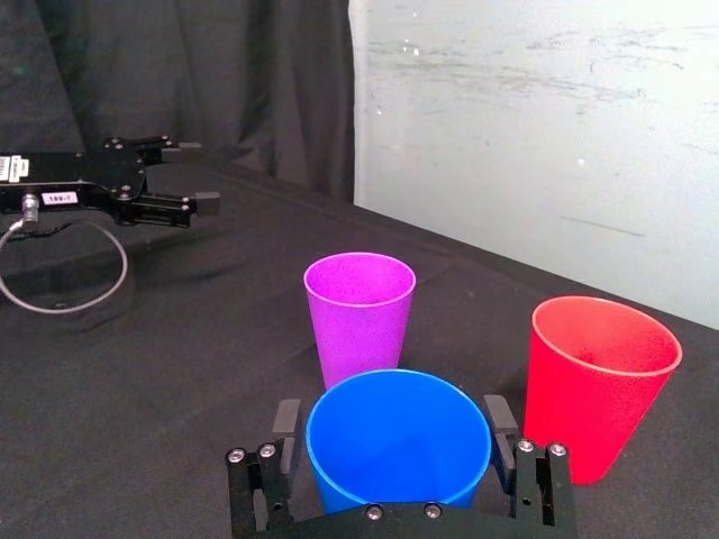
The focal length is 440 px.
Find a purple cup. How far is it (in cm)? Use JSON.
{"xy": [357, 291], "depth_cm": 29.0}
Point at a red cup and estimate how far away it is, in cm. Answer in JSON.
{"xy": [610, 386], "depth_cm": 18.4}
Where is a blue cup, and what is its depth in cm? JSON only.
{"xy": [396, 435], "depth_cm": 19.5}
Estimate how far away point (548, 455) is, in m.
0.146
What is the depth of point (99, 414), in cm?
26.7
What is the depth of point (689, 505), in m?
0.220
